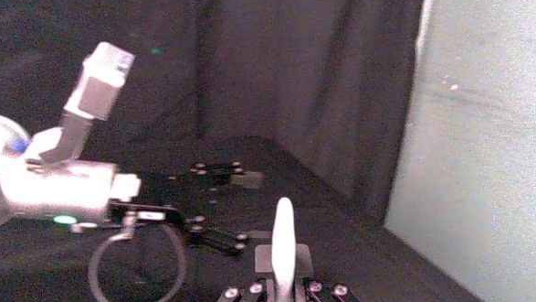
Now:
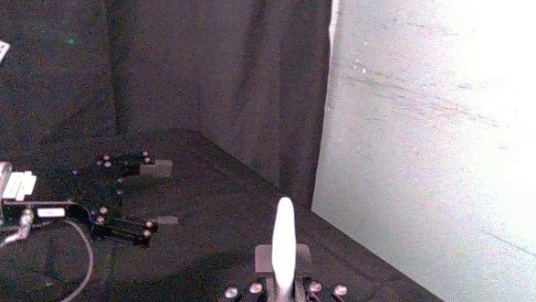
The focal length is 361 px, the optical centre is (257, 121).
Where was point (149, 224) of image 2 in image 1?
[242, 237]
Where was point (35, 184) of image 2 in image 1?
[139, 187]
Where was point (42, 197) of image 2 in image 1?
[144, 200]
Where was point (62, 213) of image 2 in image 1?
[161, 217]
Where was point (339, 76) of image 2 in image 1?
[424, 92]
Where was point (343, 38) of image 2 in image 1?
[432, 52]
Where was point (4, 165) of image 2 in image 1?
[112, 166]
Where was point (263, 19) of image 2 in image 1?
[346, 30]
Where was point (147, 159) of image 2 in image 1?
[238, 170]
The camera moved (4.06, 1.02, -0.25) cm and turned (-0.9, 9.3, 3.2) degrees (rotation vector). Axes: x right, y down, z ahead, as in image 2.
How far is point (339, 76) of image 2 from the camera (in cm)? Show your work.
Match in image 1: (424, 92)
Lens distortion: small
Without the rotation = (424, 92) rotated by (0.9, -9.3, -3.2) degrees = (356, 81)
Disparity in x = 356 - 339 = 17 px
Pixels from centre = 356 - 257 = 99 px
Depth = (focal length * move right - pixels from centre * move ahead) / disparity = (361 * 4.06 - 99 * (-0.25)) / 17 = (1465.66 - (-24.75)) / 17 = 1490.41 / 17 = 87.7 cm
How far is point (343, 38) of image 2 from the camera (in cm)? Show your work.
Match in image 1: (432, 52)
Lens distortion: small
Without the rotation = (432, 52) rotated by (0.9, -9.3, -3.2) degrees = (361, 43)
Disparity in x = 361 - 343 = 18 px
Pixels from centre = 361 - 257 = 104 px
Depth = (focal length * move right - pixels from centre * move ahead) / disparity = (361 * 4.06 - 104 * (-0.25)) / 18 = (1465.66 - (-26)) / 18 = 1491.66 / 18 = 82.9 cm
